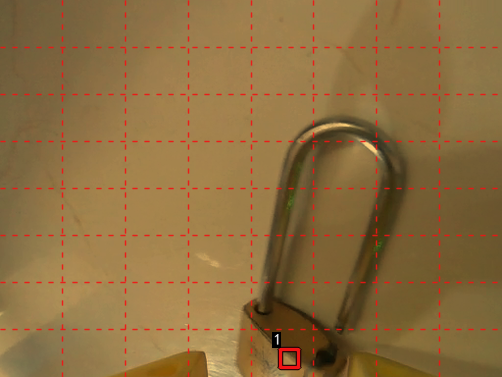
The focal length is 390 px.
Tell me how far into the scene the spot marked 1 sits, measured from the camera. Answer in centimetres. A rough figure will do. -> 9cm
